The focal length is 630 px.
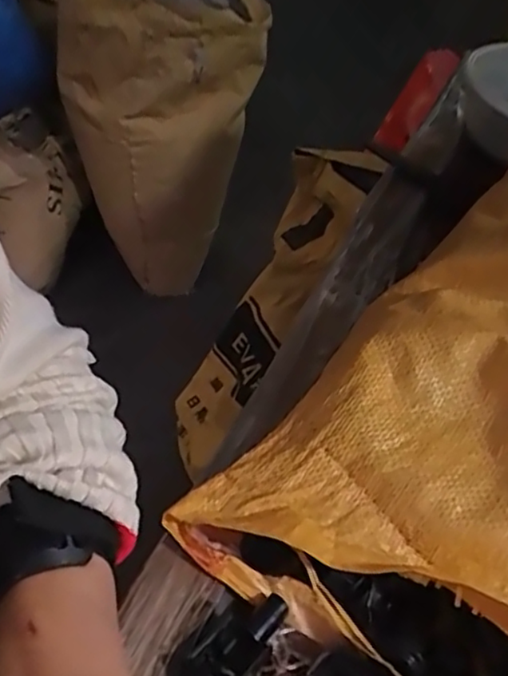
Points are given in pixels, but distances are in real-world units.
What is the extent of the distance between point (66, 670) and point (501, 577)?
7.25 inches

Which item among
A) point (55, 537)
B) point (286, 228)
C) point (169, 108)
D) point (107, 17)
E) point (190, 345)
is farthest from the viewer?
point (190, 345)

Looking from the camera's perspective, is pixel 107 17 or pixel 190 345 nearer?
pixel 107 17

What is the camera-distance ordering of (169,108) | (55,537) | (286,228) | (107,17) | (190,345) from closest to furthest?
(55,537) → (286,228) → (107,17) → (169,108) → (190,345)

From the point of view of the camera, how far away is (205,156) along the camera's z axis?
1.353 meters

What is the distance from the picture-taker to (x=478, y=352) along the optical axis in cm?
33.1

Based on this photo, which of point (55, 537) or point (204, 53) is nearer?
point (55, 537)

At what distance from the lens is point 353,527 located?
0.303 metres

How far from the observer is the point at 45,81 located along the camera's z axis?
1.448 m

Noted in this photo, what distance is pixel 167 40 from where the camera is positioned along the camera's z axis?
1137 mm

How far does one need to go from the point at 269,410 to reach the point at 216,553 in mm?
97

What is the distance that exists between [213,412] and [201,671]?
0.832 meters

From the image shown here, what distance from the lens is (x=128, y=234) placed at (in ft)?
4.686

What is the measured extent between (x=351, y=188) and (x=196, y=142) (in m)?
0.542

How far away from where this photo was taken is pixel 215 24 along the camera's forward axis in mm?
1185

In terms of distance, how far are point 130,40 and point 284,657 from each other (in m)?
1.116

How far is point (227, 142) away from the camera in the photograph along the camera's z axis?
1325 mm

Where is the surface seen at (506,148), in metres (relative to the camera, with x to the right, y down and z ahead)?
(0.269, -0.202, 0.652)

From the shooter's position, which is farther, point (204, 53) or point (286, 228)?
point (204, 53)

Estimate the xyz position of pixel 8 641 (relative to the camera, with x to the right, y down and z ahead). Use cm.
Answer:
(-8.9, 11.0, 23.7)

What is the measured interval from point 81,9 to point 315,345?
97.8 centimetres

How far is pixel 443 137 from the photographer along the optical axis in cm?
65.0

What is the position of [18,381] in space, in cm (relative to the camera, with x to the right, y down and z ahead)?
(-10.3, 1.9, 28.3)
